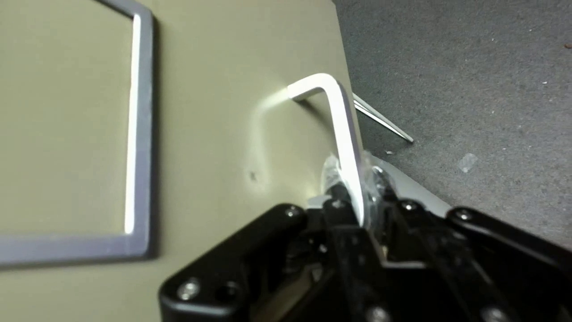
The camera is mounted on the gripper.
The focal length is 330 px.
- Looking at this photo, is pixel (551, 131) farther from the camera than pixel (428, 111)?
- no
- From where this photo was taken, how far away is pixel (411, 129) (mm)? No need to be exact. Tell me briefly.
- 1344 millimetres, roughly.
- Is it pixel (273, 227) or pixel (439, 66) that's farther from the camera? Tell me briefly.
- Pixel (439, 66).
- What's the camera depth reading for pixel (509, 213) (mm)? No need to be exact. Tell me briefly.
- It's about 1090 millimetres away.
